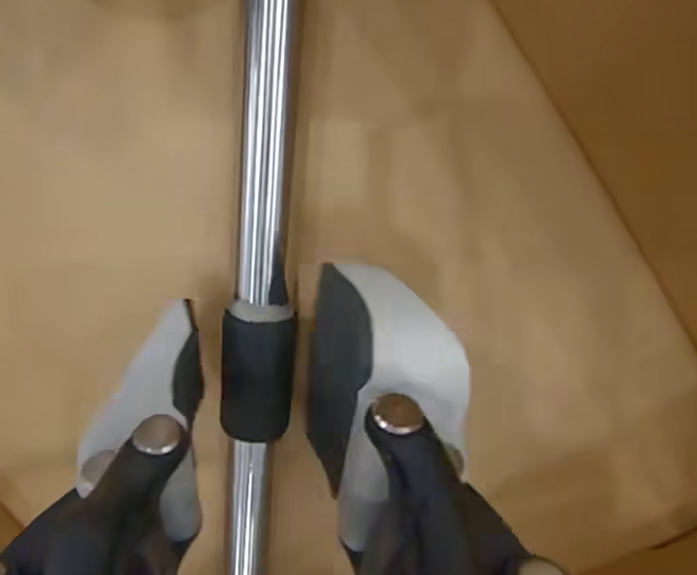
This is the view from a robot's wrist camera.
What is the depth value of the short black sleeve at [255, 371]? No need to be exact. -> The depth is 0.12 meters.
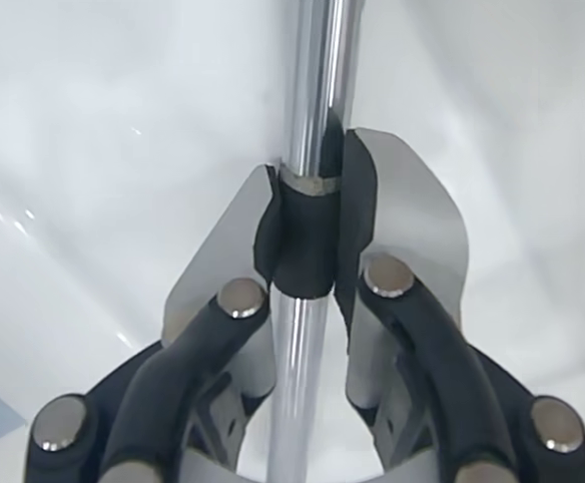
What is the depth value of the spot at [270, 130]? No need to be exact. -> The depth is 0.12 meters.
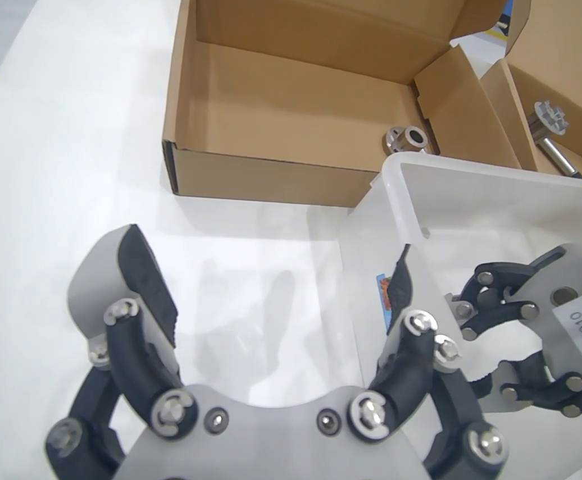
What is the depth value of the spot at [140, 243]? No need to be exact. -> The depth is 0.09 meters.
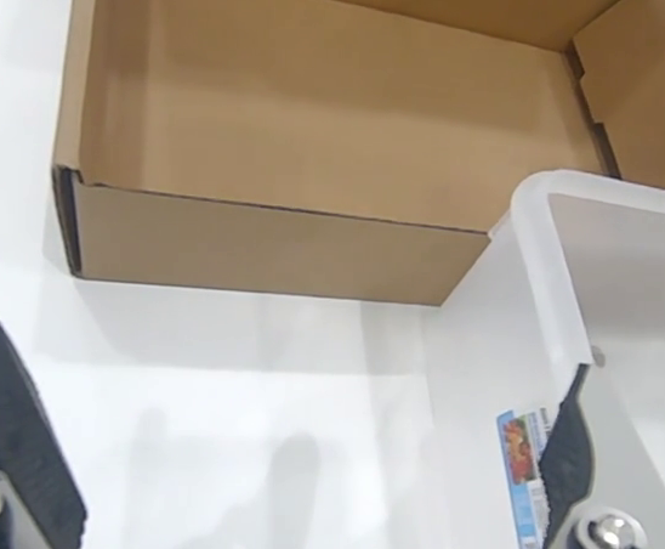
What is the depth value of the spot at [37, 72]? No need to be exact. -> The depth is 0.27 meters.
